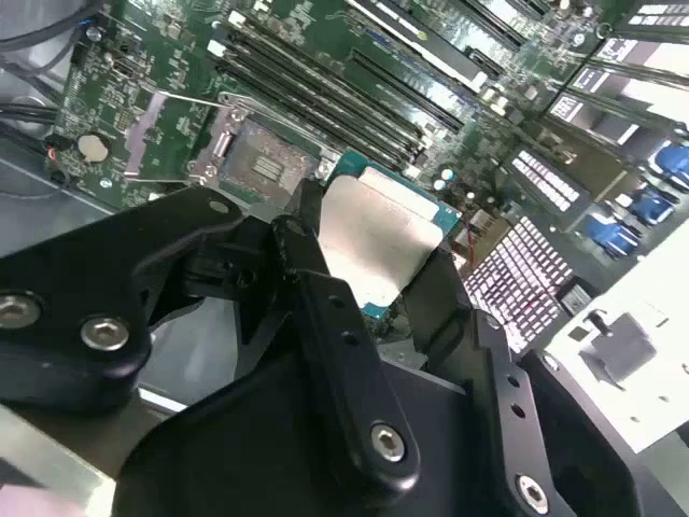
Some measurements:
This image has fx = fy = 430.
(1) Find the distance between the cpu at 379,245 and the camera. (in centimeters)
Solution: 14.5 centimeters
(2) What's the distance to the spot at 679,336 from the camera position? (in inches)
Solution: 16.3 inches
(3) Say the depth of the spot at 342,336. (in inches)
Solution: 3.1 inches
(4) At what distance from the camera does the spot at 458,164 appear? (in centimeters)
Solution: 31.4 centimeters
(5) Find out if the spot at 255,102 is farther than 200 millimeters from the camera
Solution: Yes
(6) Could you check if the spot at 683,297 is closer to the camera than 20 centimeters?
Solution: No
